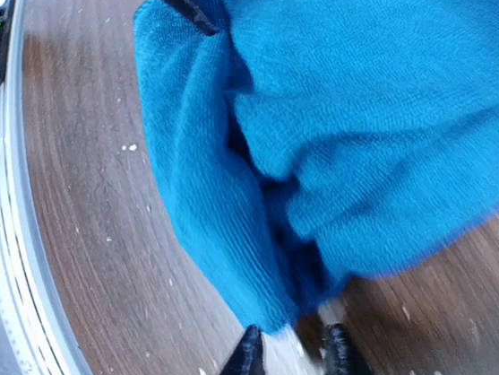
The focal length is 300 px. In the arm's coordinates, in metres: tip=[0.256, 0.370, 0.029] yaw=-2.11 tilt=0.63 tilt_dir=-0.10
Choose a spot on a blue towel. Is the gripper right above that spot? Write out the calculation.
Blue towel: at (370, 105)
Where the gripper would land: (305, 325)
Offset right in the picture ~ 0.028 m
Offset up in the picture ~ 0.070 m
Picture right, in the arm's axes = (cos(yaw), sin(yaw)) = (cos(-2.11), sin(-2.11)) = (-0.513, -0.858)
Picture up, in the arm's axes = (-sin(yaw), cos(yaw)) = (0.858, -0.513)
Move = offset right * picture right + offset up * picture up = 0.028 * (-0.513, -0.858) + 0.070 * (0.858, -0.513) = (0.046, -0.060) m
New position = tip + move = (0.256, 0.370) + (0.046, -0.060) = (0.302, 0.310) m
Length of the move = sqrt(0.046**2 + (-0.060)**2) = 0.076 m
Lined up (within 0.02 m)? 0.076 >= 0.02, so no
